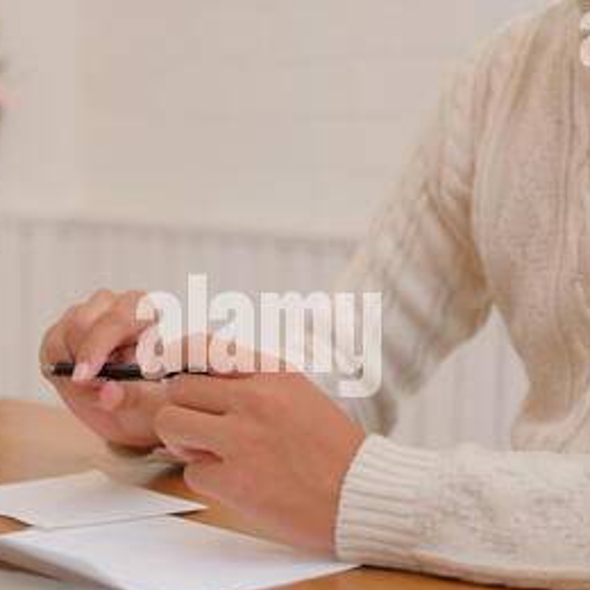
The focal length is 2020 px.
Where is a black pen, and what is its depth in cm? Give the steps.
Position in the image: (116, 373)
Edge pixels: (44, 371), (205, 373)
Size in the image = sqrt((205 - 44)^2 + (373 - 371)^2) = 161 px
Physical size ≈ 10.9 cm
Distance from the camera = focal length * physical size / size in the image = 2020 * 10.9 / 161 = 136.8 cm
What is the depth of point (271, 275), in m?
2.73
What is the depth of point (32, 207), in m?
3.13
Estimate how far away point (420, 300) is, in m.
1.66
